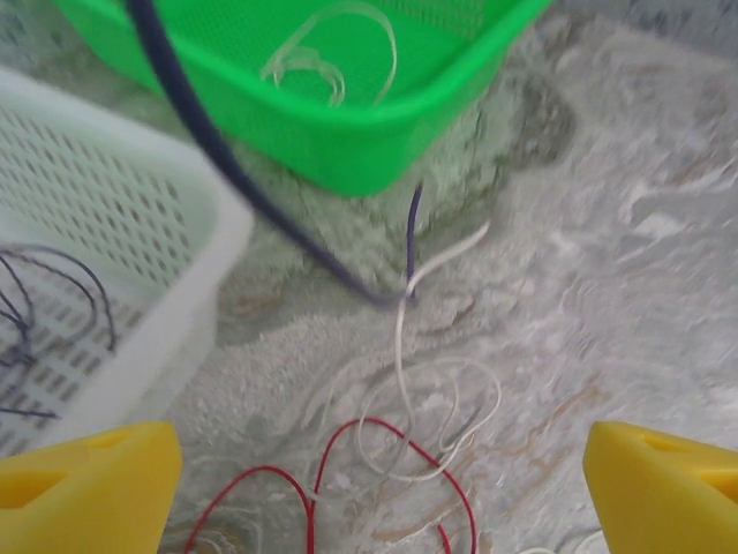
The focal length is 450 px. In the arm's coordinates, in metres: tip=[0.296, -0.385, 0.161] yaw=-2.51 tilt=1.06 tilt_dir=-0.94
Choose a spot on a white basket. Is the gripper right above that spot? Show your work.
White basket: pixel (140, 231)
Where the gripper would land: (379, 529)
Error right in the image ≈ -0.122 m
Error up in the image ≈ 0.125 m
Image right, in the arm's axes = (cos(yaw), sin(yaw)) = (cos(-2.51), sin(-2.51)) = (-0.807, -0.590)
Image up, in the arm's axes = (-sin(yaw), cos(yaw)) = (0.590, -0.807)
Move = error right * image right + error up * image up = -0.122 * (-0.807, -0.590) + 0.125 * (0.590, -0.807) = (0.172, -0.029) m
Target = tip + move = (0.296, -0.385) + (0.172, -0.029) = (0.468, -0.414) m
Length of the move = sqrt(0.172^2 + (-0.029)^2) = 0.174 m
Lined up (within 0.02 m)? 0.174 >= 0.02, so no
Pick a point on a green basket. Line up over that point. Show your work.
Green basket: pixel (347, 139)
Where the gripper would land: (379, 529)
Error right in the image ≈ -0.017 m
Error up in the image ≈ 0.171 m
Image right, in the arm's axes = (cos(yaw), sin(yaw)) = (cos(-2.51), sin(-2.51)) = (-0.807, -0.590)
Image up, in the arm's axes = (-sin(yaw), cos(yaw)) = (0.590, -0.807)
Move = error right * image right + error up * image up = -0.017 * (-0.807, -0.590) + 0.171 * (0.590, -0.807) = (0.115, -0.128) m
Target = tip + move = (0.296, -0.385) + (0.115, -0.128) = (0.411, -0.513) m
Length of the move = sqrt(0.115^2 + (-0.128)^2) = 0.172 m
Already lined up (within 0.02 m)? 0.172 >= 0.02, so no
